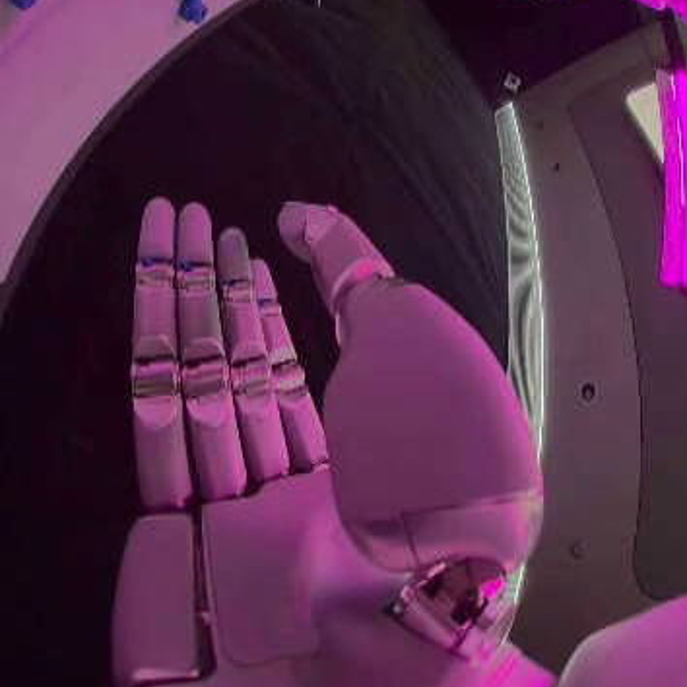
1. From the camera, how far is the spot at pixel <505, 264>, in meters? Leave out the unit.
1.63
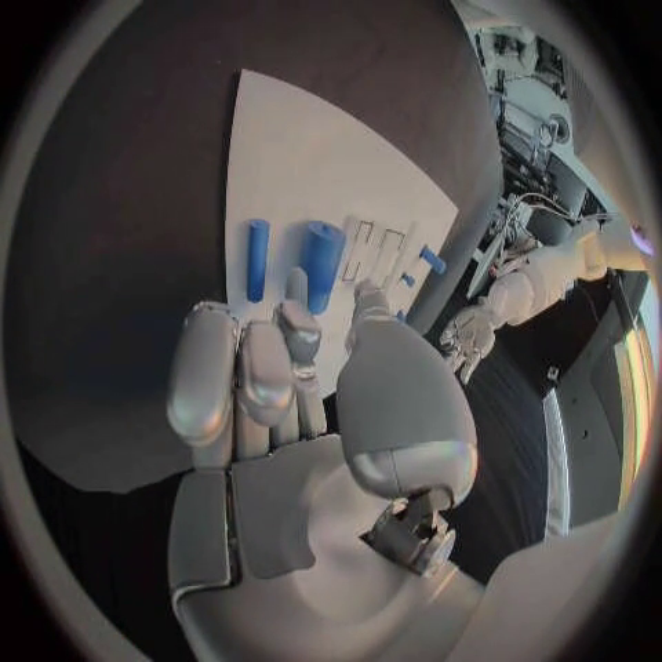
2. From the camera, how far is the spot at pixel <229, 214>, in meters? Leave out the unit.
0.10
